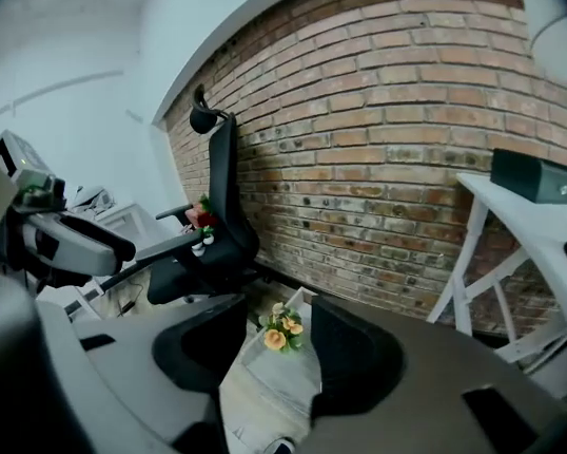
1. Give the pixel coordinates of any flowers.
(284, 328)
